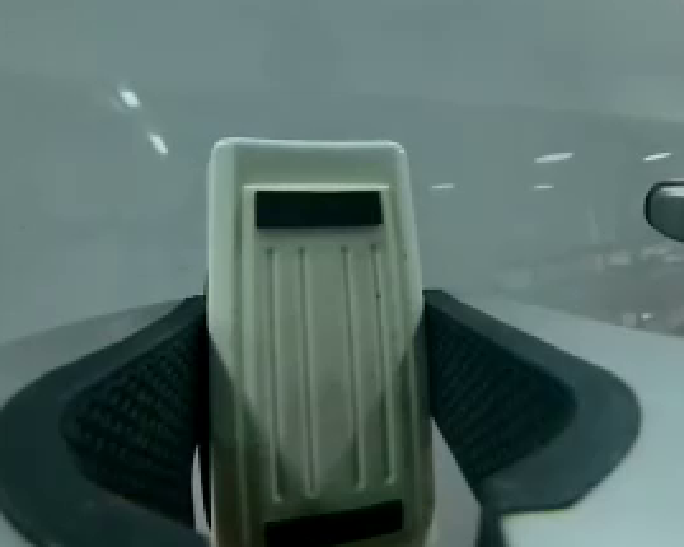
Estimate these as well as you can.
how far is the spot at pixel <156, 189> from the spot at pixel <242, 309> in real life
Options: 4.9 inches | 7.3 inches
7.3 inches
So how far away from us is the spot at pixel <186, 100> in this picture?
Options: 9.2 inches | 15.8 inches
9.2 inches
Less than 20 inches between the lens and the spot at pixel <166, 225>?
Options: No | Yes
Yes
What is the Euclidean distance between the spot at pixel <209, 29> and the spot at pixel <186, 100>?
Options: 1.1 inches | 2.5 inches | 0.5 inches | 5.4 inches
2.5 inches
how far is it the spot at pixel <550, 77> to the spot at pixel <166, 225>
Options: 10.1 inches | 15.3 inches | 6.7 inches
15.3 inches
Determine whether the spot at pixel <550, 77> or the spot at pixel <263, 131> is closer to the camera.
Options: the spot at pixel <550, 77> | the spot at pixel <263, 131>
the spot at pixel <263, 131>
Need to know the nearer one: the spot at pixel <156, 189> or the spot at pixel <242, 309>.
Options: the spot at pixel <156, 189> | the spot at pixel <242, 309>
the spot at pixel <242, 309>
